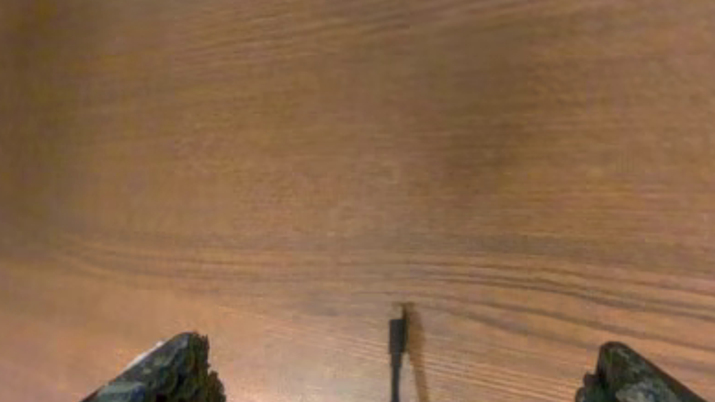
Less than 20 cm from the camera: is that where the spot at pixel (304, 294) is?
no
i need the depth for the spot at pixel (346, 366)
35.4 cm
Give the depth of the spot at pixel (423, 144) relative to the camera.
34.0 cm
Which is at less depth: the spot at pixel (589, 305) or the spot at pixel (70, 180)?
the spot at pixel (589, 305)
